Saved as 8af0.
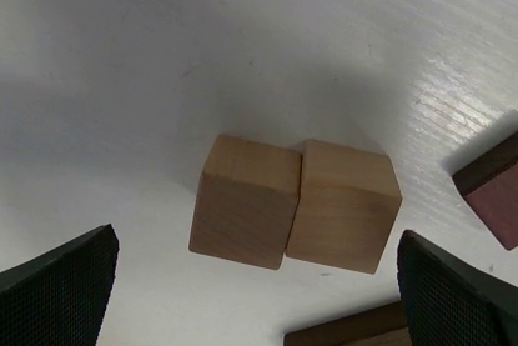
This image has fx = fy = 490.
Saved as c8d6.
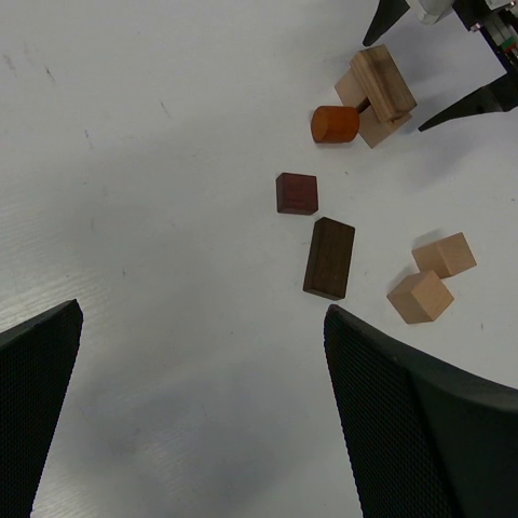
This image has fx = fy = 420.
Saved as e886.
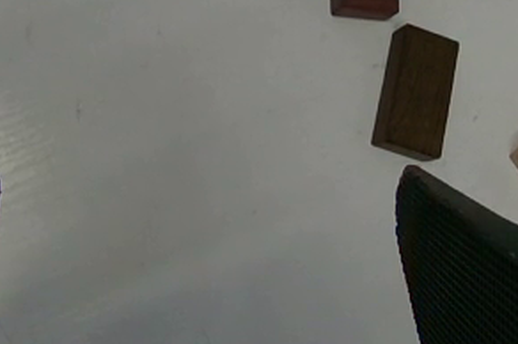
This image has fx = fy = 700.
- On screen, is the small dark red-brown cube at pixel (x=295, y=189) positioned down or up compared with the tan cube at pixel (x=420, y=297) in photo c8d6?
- Up.
